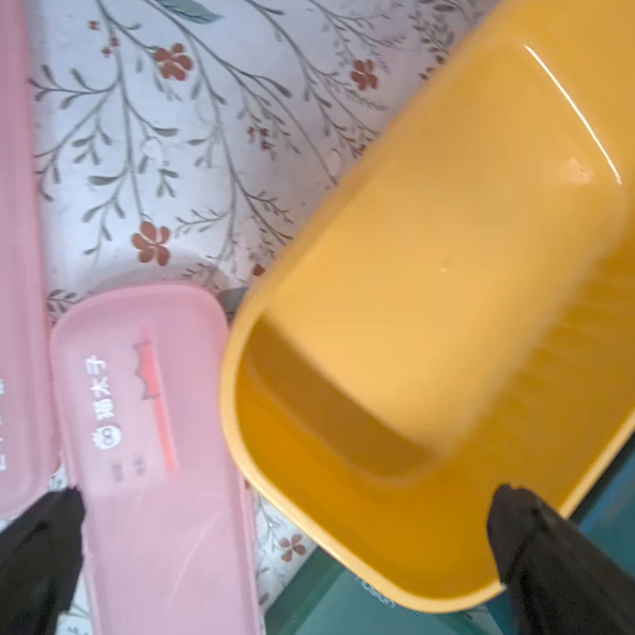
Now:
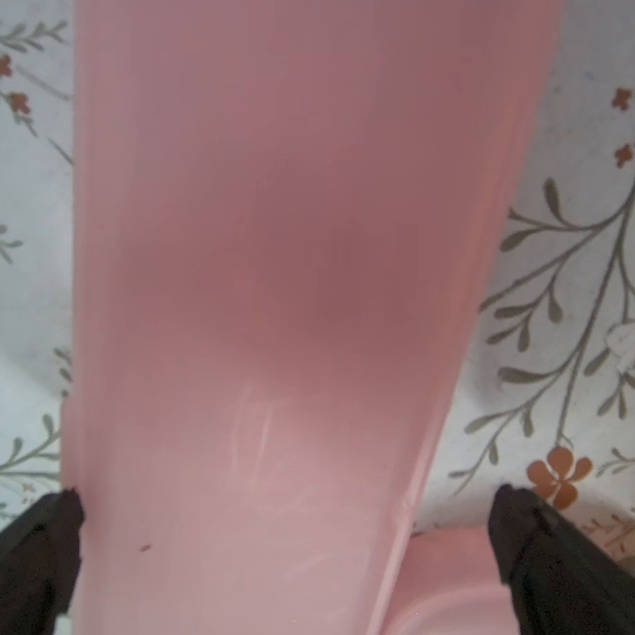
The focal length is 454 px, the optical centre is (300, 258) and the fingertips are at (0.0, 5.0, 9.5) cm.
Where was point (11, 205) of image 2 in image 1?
out of view
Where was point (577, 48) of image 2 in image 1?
[61, 5]
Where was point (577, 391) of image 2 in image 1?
[139, 184]
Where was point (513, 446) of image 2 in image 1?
[116, 226]
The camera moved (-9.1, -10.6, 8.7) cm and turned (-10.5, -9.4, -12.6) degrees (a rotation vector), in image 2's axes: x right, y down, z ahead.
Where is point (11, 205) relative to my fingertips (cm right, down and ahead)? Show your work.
Match in image 1: out of view, so can't triangulate
Estimated depth ≈ 9.1 cm
Right of the camera = (x - centre x) × depth / focal length = (11 - 300) × 9.1 / 454 = -5.8 cm
Down from the camera = (y - centre y) × depth / focal length = (205 - 258) × 9.1 / 454 = -1.1 cm
From the fingertips = (right, down, depth) - fingertips = (-5.8, -1.1, 9.1) - (0.0, 5.0, 9.5) = (-5.8, -6.1, -0.4) cm
Between the fingers? no
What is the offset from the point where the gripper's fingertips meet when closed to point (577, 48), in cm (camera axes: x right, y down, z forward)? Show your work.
Match in image 1: (61, 5)
Lens distortion: small
Without the rotation = (61, 5) rotated by (10.5, 9.4, 12.6) degrees = (196, -140)
Disparity in x = 196 - 577 = -381 px
Pixels from centre = 196 - 300 = -104 px
Depth = (focal length × move right - pixels from centre × move ahead) / disparity = (454 × (-9.1) - (-104) × 8.7) / (-381) = (-4131.4 - (-904.8)) / (-381) = -3226.6 / (-381) = 8.5 cm
Right of the camera ≈ 5.2 cm
Down from the camera ≈ -3.7 cm
From the fingertips = (right, down, depth) - fingertips = (5.2, -3.7, 8.5) - (0.0, 5.0, 9.5) = (5.2, -8.7, -1.0) cm
Between the fingers? no
